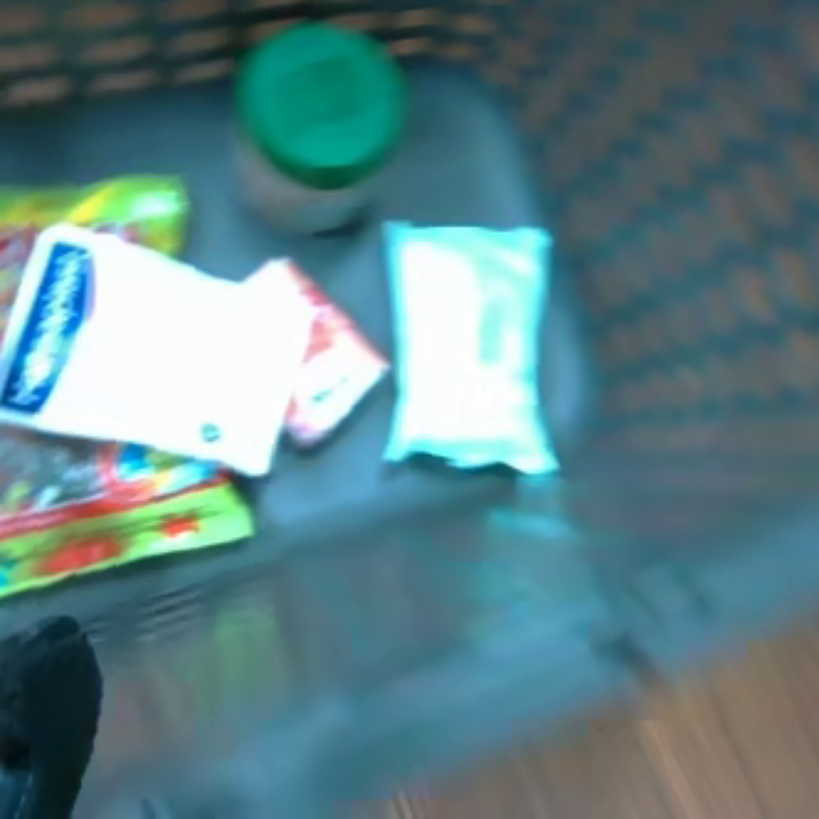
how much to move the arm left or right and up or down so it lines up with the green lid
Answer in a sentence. Move 0.080 metres to the left and 0.032 metres up.
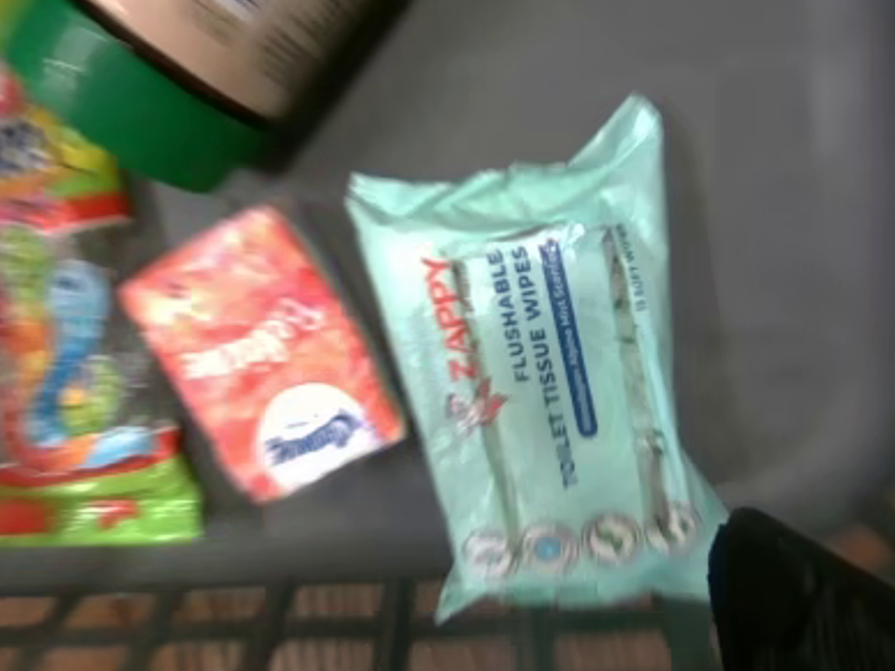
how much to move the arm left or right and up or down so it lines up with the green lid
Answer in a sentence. Move 0.050 metres to the left and 0.040 metres up.
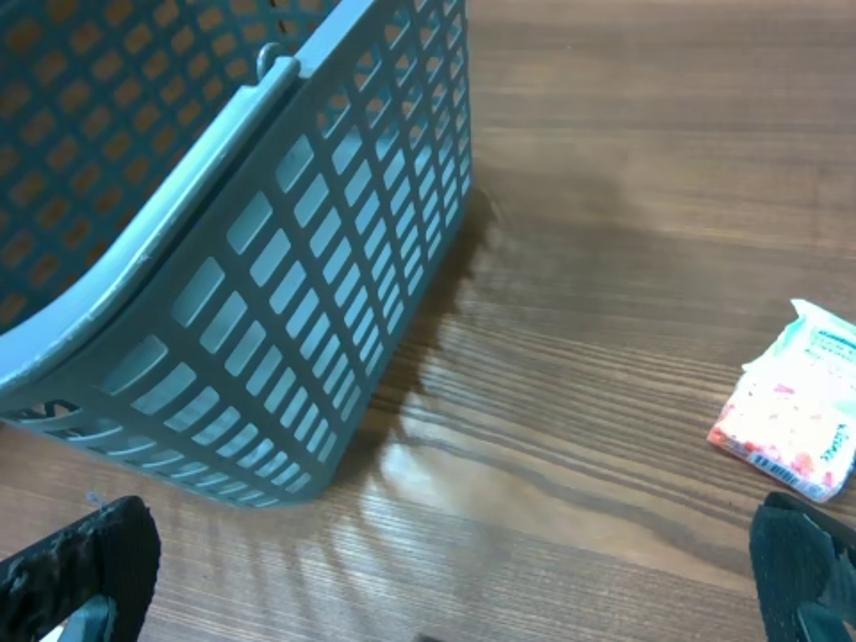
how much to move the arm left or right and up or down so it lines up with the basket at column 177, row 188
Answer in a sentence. Move 0.088 metres to the left and 0.030 metres up.
